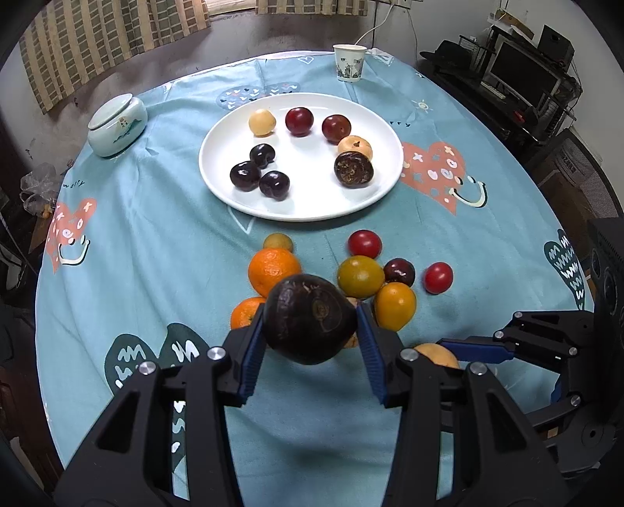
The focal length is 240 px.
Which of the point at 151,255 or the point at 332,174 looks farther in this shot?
the point at 332,174

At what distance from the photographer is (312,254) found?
23.5 centimetres

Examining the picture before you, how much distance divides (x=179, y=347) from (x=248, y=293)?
0.276ft

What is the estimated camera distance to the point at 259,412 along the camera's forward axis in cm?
16.1

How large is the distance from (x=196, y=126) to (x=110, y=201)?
189mm

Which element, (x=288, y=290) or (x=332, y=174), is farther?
(x=332, y=174)

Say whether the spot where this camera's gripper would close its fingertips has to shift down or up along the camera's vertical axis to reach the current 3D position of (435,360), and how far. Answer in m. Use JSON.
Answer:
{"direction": "down", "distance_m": 0.036}

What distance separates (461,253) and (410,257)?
2.75 inches

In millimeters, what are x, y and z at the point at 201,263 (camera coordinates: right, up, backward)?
(-112, -16, -225)

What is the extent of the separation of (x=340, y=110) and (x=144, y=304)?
370 mm

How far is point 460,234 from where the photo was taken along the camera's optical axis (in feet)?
0.83

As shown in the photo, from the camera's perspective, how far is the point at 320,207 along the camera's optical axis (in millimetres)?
254

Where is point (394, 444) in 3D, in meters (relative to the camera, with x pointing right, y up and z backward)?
(0.071, -0.170, -0.145)

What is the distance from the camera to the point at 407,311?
18.2 centimetres

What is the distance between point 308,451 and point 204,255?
21.1 cm

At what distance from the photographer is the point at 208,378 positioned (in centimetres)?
6.2

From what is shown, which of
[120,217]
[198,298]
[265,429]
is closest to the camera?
[265,429]

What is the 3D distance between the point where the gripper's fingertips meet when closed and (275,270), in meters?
0.07

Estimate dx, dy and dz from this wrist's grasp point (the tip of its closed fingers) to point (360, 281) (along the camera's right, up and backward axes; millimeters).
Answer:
(40, 7, -62)

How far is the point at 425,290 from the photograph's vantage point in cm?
22.0

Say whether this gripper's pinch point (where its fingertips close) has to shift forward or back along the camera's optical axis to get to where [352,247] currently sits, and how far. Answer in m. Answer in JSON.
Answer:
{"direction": "forward", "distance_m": 0.090}

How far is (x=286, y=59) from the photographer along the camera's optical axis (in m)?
0.47

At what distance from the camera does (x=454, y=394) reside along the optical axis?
6.1 centimetres

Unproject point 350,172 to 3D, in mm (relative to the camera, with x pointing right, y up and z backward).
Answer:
(41, 81, -247)

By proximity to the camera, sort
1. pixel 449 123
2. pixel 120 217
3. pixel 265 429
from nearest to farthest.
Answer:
pixel 265 429
pixel 120 217
pixel 449 123

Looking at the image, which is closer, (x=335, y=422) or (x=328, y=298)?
(x=328, y=298)

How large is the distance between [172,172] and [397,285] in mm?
309
